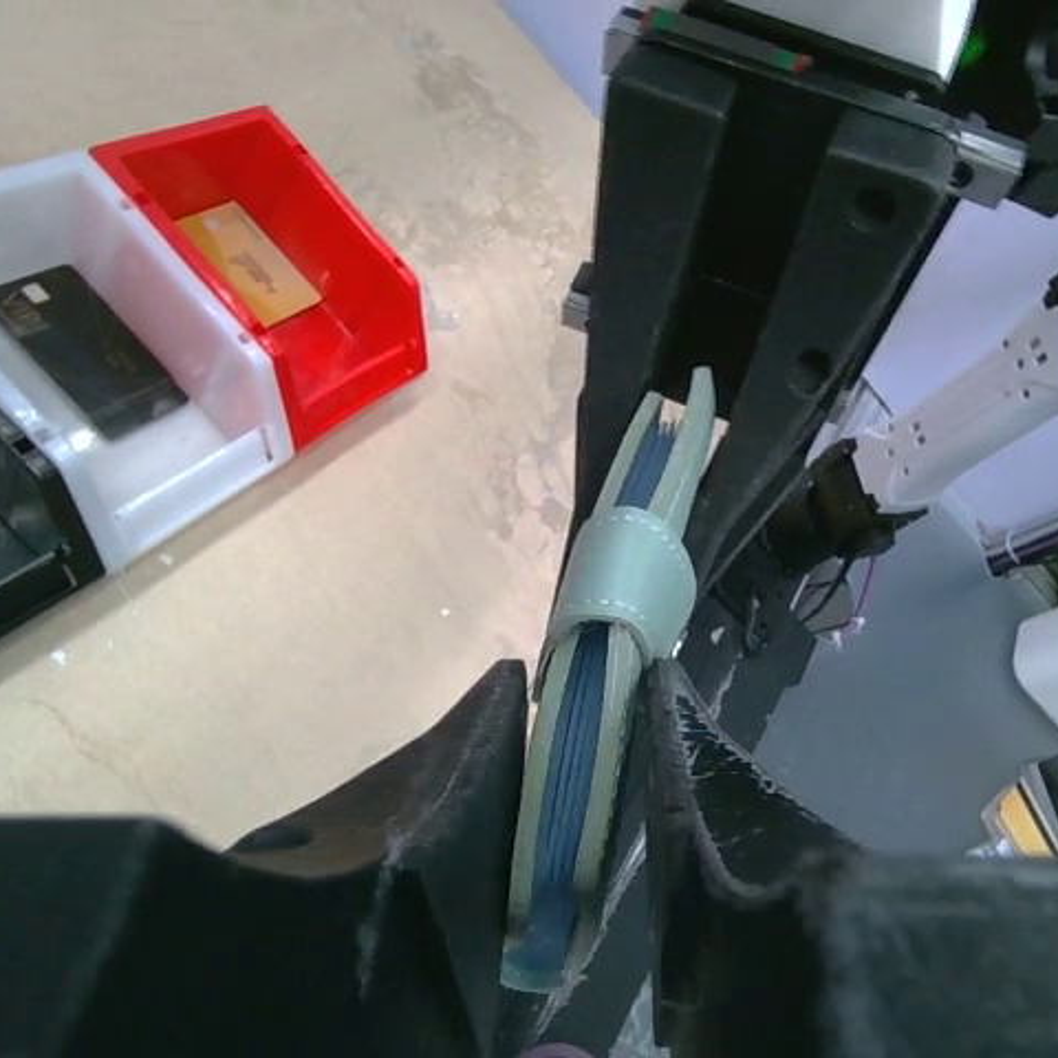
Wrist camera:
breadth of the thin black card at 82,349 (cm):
5.1
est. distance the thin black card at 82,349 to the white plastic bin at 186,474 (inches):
4.2
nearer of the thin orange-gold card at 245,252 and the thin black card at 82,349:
thin black card
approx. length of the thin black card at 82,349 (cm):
10.1
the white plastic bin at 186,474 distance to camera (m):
0.446
